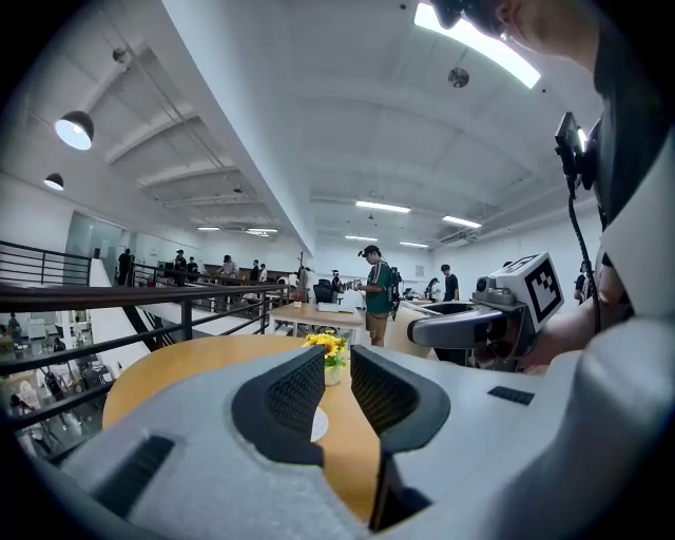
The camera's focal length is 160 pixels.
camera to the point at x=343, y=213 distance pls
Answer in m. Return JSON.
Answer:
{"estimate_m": 5.208}
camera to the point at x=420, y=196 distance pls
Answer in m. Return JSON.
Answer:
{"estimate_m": 3.863}
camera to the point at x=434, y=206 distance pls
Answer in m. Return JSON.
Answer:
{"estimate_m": 4.184}
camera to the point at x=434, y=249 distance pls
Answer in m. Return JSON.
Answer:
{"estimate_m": 6.325}
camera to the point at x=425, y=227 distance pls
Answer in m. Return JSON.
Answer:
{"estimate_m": 5.529}
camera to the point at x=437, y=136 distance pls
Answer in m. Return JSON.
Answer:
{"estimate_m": 2.060}
